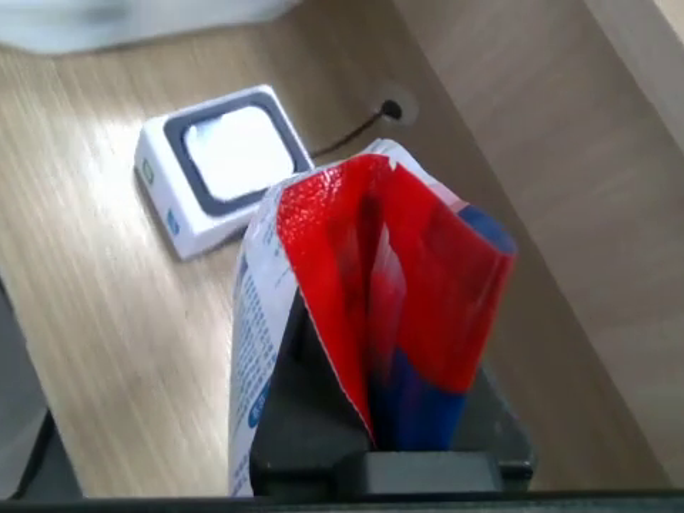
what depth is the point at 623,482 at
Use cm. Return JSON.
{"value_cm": 44.7}
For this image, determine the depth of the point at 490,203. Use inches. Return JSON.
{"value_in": 18.7}
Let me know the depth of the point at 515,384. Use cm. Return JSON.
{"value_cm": 42.6}
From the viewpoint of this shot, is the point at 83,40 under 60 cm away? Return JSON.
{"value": true}
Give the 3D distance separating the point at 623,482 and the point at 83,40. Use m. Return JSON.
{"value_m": 0.613}
